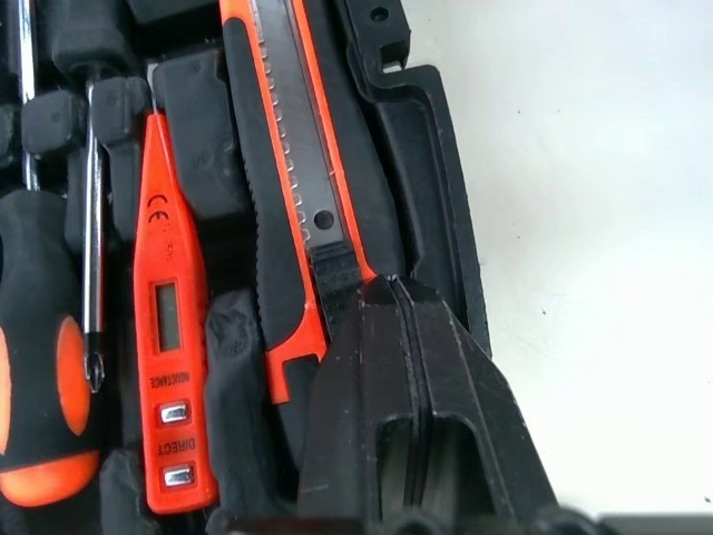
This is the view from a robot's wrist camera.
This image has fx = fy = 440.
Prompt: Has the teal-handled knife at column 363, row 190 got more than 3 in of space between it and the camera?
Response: I can't answer that: there isn't a teal-handled knife in the photo.

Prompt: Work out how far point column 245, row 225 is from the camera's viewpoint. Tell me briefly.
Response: Point column 245, row 225 sits about 4.8 in away.

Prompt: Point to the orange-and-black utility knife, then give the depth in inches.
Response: column 292, row 167, 4.5 in

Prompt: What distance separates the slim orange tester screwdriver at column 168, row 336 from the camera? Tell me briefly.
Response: 4.3 in or so.

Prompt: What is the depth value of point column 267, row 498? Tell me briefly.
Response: The camera is 3.8 in from point column 267, row 498.

